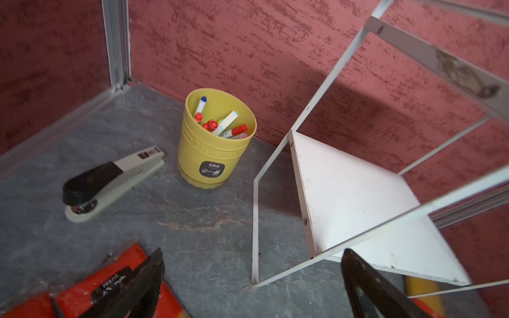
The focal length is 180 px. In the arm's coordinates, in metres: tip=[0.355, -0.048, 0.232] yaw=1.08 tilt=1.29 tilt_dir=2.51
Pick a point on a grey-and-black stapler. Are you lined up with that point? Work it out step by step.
Grey-and-black stapler: at (110, 181)
Spot straight below the gripper: (185, 311)
Error right in the image ≈ -0.143 m
Error up in the image ≈ 0.126 m
Image right, in the arm's axes = (cos(yaw), sin(yaw)) = (cos(1.08), sin(1.08)) = (0.471, 0.882)
Image up, in the arm's axes = (-sin(yaw), cos(yaw)) = (-0.882, 0.471)
Move = error right × image right + error up × image up = -0.143 × (0.471, 0.882) + 0.126 × (-0.882, 0.471) = (-0.178, -0.067) m
Target = tip + move = (0.355, -0.048) + (-0.178, -0.067) = (0.177, -0.115) m
Length of the move = √((-0.178)² + (-0.067)²) = 0.190 m
Lined up (within 0.02 m)? 0.190 ≥ 0.02, so no
